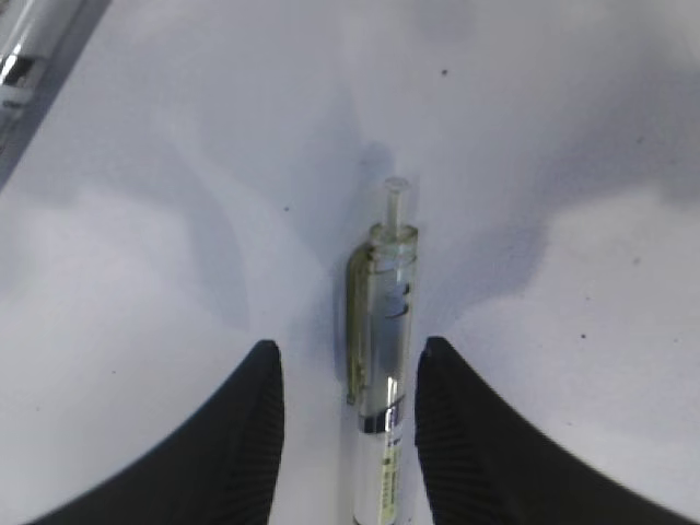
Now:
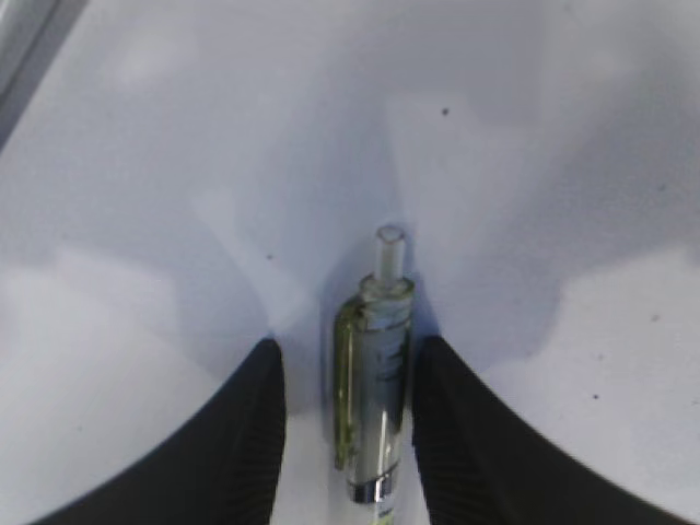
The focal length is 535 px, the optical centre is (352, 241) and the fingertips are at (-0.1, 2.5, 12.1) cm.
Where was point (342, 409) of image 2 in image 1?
[354, 350]
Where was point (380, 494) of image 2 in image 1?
[388, 424]
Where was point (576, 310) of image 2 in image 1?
[563, 252]
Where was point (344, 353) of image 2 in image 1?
[355, 295]
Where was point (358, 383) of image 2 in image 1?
[368, 322]
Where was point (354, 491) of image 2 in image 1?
[365, 422]
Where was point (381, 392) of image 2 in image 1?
[389, 329]
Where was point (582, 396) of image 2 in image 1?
[569, 335]
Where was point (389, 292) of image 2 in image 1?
[396, 236]
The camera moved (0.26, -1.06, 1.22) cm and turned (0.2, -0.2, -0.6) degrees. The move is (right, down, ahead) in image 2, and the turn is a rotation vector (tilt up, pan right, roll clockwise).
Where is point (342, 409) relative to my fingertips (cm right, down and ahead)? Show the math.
Match in image 1: (354, 350)
Lens distortion: small
With the camera's turn undone = (354, 350) rotated by (-0.2, 0.2, 0.6) degrees = (355, 352)
Shift in y = 352 - 409 = -57 px
Pixels from centre = 352 - 241 = 111 px
Depth = (focal length * move down - pixels from centre * move ahead) / shift = (535 * (-1.06) - 111 * 1.22) / (-57) = (-567.1 - 135.42) / (-57) = -702.52 / (-57) = 12.3 cm
Right of the camera = (x - centre x) * depth / focal length = (342 - 352) * 12.3 / 535 = -0.2 cm
Down from the camera = (y - centre y) * depth / focal length = (409 - 241) * 12.3 / 535 = 3.9 cm
Offset = (right, down, depth) - fingertips = (-0.2, 3.9, 12.3) - (-0.1, 2.5, 12.1) = (-0.1, 1.4, 0.2) cm
If I closed now, would that point be between the fingertips? maybe
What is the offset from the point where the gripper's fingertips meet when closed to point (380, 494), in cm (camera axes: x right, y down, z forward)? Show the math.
Match in image 1: (388, 424)
Lens distortion: small
With the camera's turn undone = (388, 424) rotated by (-0.2, 0.2, 0.6) degrees = (388, 427)
Shift in y = 427 - 494 = -67 px
Pixels from centre = 427 - 241 = 186 px
Depth = (focal length * move down - pixels from centre * move ahead) / shift = (535 * (-1.06) - 186 * 1.22) / (-67) = (-567.1 - 226.92) / (-67) = -794.02 / (-67) = 11.9 cm
Right of the camera = (x - centre x) * depth / focal length = (380 - 352) * 11.9 / 535 = 0.6 cm
Down from the camera = (y - centre y) * depth / focal length = (494 - 241) * 11.9 / 535 = 5.6 cm
Offset = (right, down, depth) - fingertips = (0.6, 5.6, 11.9) - (-0.1, 2.5, 12.1) = (0.7, 3.1, -0.2) cm
If I closed now, would that point be between the fingertips? no
